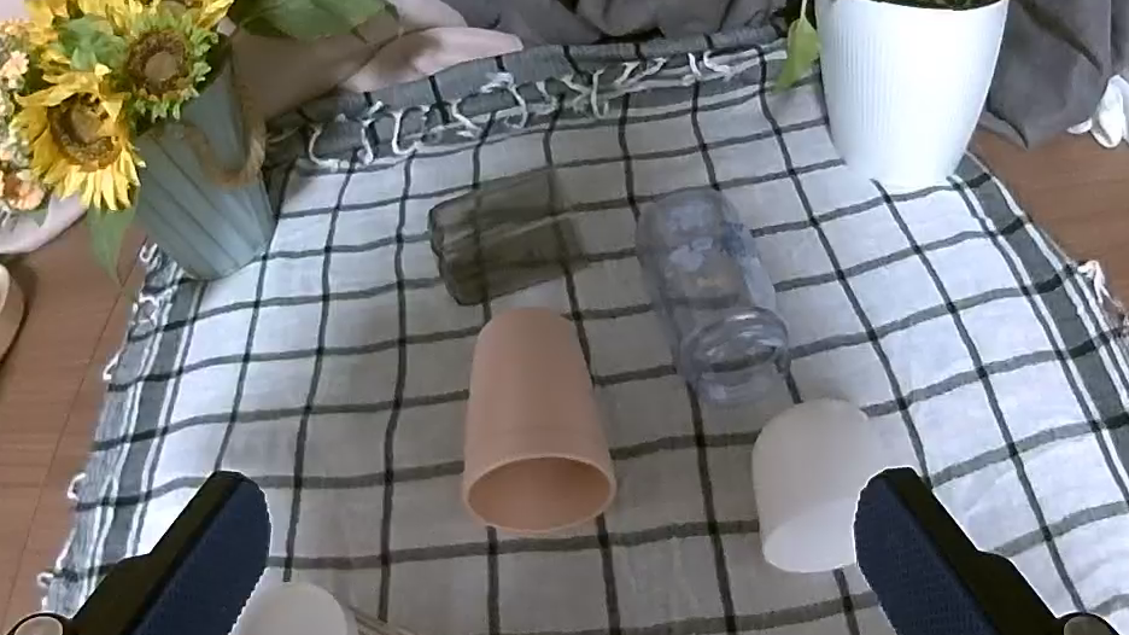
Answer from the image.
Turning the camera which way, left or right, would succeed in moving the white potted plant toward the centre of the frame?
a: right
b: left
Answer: a
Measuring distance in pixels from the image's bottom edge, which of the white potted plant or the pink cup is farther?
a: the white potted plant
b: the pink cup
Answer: a
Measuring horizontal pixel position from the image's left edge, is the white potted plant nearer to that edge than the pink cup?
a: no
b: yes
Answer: a
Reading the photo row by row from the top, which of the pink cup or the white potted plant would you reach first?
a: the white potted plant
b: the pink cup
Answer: a
